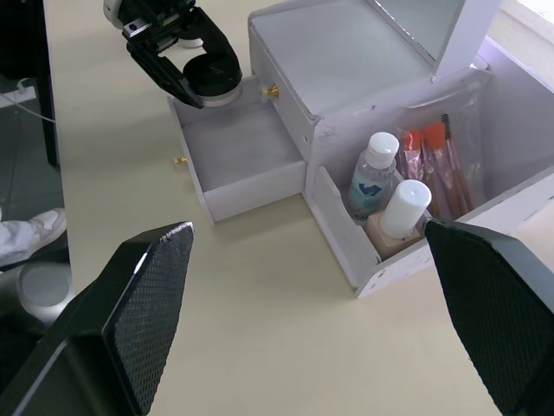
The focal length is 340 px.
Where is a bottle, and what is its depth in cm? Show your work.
Location: (376, 166)
Opposite edges: (354, 170), (390, 182)
Apparent size = √((390 - 354)² + (182 - 170)²) = 38 px
Physical size ≈ 3.2 cm
Distance = focal length × physical size / apparent size = 340 × 3.2 / 38 = 28.6 cm
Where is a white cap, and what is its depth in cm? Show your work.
Location: (410, 199)
Opposite edges: (388, 235), (421, 182)
Apparent size = √((421 - 388)² + (235 - 182)²) = 62 px
Physical size ≈ 4.8 cm
Distance = focal length × physical size / apparent size = 340 × 4.8 / 62 = 26.3 cm
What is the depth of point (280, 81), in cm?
32.2
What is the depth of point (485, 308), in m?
0.07
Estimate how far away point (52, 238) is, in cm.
107.7
